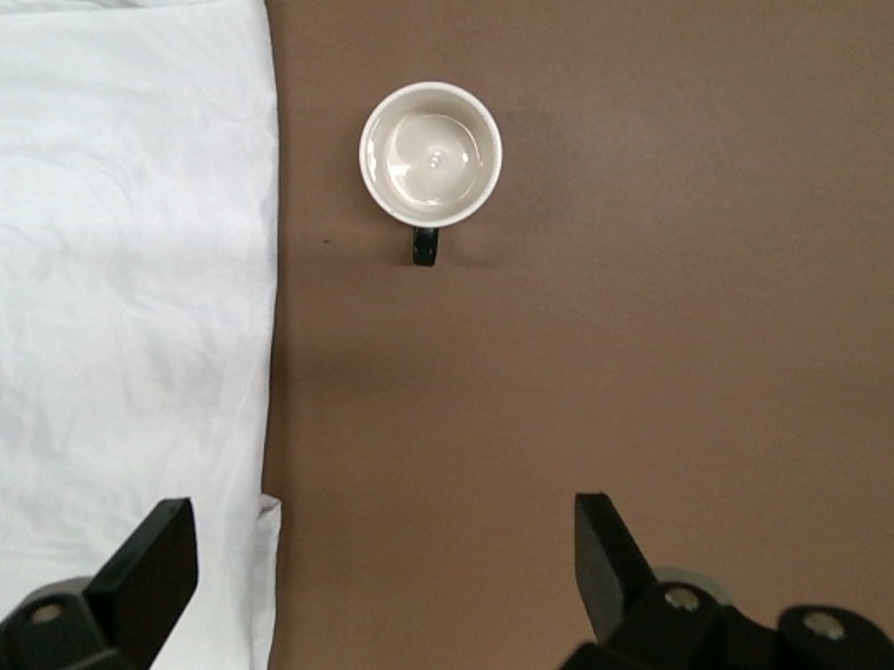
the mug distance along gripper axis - 0.36 metres
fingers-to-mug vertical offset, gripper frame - Up: 0.11 metres
